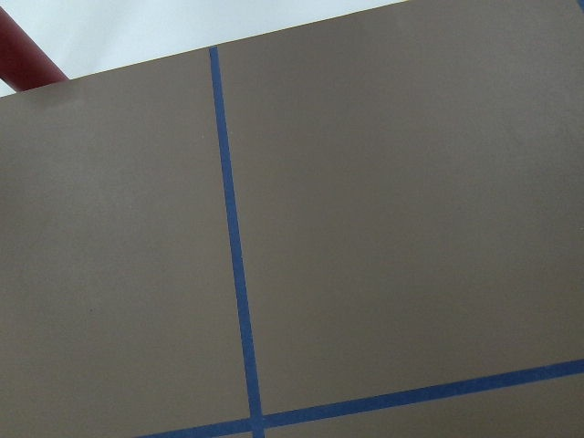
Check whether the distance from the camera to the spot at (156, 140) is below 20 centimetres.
no
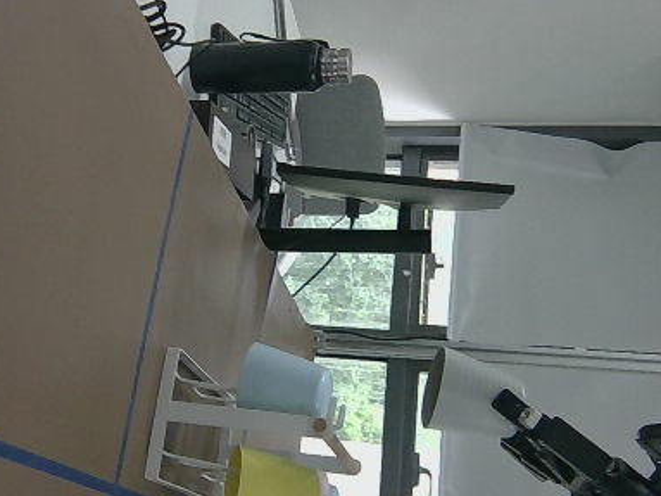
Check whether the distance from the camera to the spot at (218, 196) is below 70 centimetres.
no
